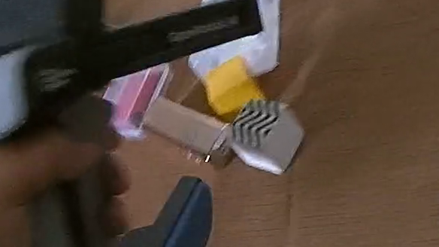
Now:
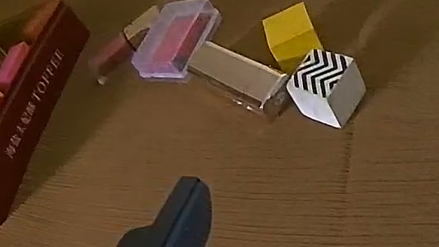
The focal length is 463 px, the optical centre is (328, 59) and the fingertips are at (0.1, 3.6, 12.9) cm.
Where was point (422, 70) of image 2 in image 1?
[361, 106]
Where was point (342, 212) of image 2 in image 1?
out of view
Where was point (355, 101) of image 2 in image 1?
[293, 146]
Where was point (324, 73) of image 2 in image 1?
[259, 122]
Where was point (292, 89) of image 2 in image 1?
[232, 140]
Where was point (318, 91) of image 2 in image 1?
[254, 140]
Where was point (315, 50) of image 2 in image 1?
[251, 100]
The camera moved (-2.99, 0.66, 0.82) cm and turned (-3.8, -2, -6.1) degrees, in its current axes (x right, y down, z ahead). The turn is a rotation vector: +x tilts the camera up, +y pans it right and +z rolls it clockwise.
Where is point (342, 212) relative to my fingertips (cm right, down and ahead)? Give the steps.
Same point in image 1: out of view, so can't triangulate
Depth by eye: about 22.3 cm
Right of the camera: about 0.7 cm
Down from the camera: about 7.7 cm
From the fingertips = (right, down, depth) - fingertips = (0.7, 7.7, 22.3) - (0.1, 3.6, 12.9) = (0.6, 4.1, 9.4) cm
If I closed now, would that point be between the fingertips? no
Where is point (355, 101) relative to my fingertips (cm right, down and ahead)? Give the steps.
Same point in image 1: (293, 146)
Lens distortion: small
With the camera's turn undone = (293, 146) rotated by (3.8, 2, 6.1) degrees = (302, 111)
Disparity in x = 302 - 355 = -53 px
Pixels from centre = 302 - 328 = -26 px
Depth = (focal length * move right - pixels from centre * move ahead) / disparity = (463 * (-2.99) - (-26) * 0.82) / (-53) = (-1384.37 - (-21.32)) / (-53) = -1363.05 / (-53) = 25.7 cm
Right of the camera = (x - centre x) * depth / focal length = (355 - 328) * 25.7 / 463 = 1.5 cm
Down from the camera = (y - centre y) * depth / focal length = (101 - 59) * 25.7 / 463 = 2.3 cm
From the fingertips = (right, down, depth) - fingertips = (1.5, 2.3, 25.7) - (0.1, 3.6, 12.9) = (1.4, -1.3, 12.8) cm
If I closed now, would that point be between the fingertips? no
